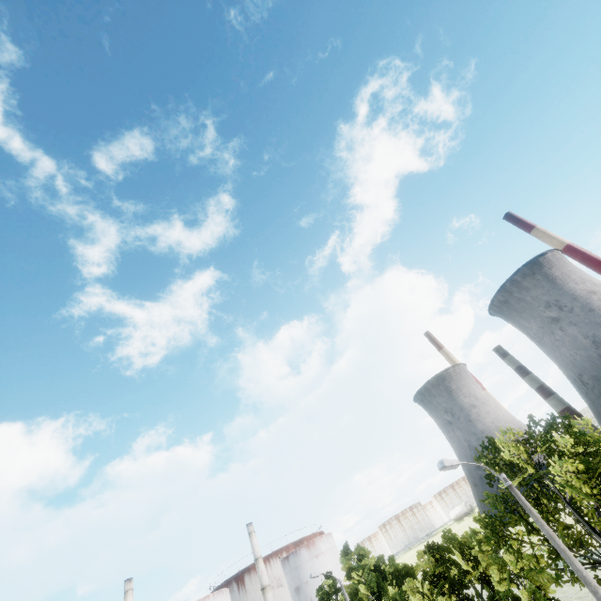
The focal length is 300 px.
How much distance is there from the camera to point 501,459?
1622 centimetres

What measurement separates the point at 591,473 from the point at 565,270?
85053mm

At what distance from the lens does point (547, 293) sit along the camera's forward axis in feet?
252

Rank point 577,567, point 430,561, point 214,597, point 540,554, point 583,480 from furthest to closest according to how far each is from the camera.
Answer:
point 214,597
point 430,561
point 540,554
point 583,480
point 577,567

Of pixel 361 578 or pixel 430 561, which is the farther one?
pixel 361 578

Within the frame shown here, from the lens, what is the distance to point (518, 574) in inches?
779

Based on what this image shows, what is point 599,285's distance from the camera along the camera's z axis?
7331 cm

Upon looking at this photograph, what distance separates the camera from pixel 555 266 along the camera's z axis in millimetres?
78750

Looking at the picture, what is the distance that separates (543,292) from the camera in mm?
77438

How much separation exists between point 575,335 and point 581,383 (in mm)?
11356

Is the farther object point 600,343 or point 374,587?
point 600,343

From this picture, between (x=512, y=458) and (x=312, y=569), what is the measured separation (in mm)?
68833

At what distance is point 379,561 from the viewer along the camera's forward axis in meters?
37.1

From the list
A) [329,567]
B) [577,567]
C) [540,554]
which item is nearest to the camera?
[577,567]

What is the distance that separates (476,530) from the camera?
21.0m

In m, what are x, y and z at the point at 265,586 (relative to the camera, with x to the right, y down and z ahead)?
(-7.01, 56.89, 59.78)

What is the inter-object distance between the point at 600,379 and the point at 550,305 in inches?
750

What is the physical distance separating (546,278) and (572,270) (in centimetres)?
662

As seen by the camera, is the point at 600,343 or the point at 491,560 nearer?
the point at 491,560

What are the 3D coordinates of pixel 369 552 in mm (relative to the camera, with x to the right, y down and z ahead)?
(7275, 26575, 31672)

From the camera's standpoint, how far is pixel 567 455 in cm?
1477

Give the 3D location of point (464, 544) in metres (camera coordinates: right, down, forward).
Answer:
(12.57, 18.69, 23.05)

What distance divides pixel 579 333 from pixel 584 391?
13735 millimetres
